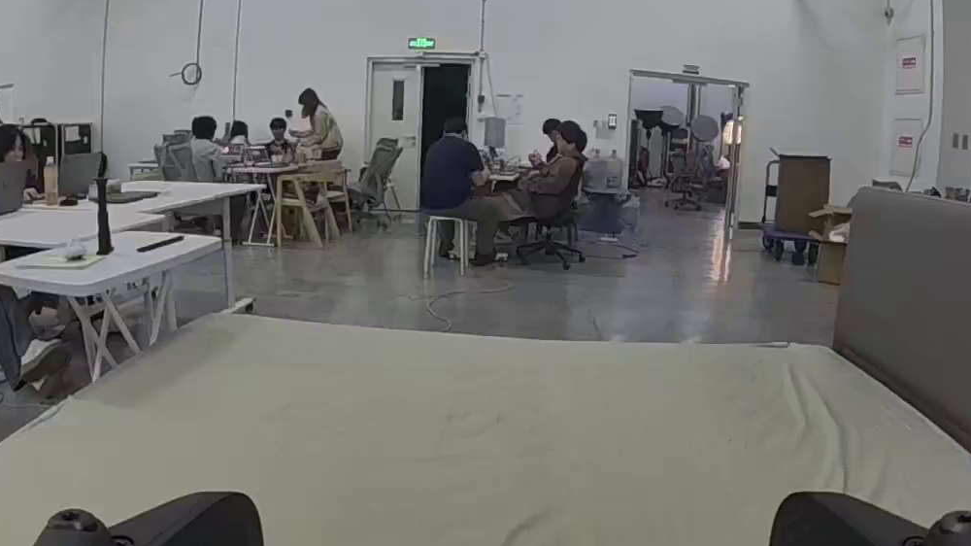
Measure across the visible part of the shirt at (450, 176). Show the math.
Actual span: about 58.2 cm
Edge pixels: (443, 210), (459, 136)
Span in pixels = sqrt((459 - 443)^2 + (210 - 136)^2) = 76 px
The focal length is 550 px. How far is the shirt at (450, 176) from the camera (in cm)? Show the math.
Depth = focal length * actual span / span in pixels = 550 * 58.2 / 76 = 421.2 cm
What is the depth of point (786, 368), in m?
1.39
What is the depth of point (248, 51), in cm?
688.0
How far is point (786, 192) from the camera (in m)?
5.33
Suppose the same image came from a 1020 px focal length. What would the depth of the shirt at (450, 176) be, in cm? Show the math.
Depth = focal length * actual span / span in pixels = 1020 * 58.2 / 76 = 781.1 cm
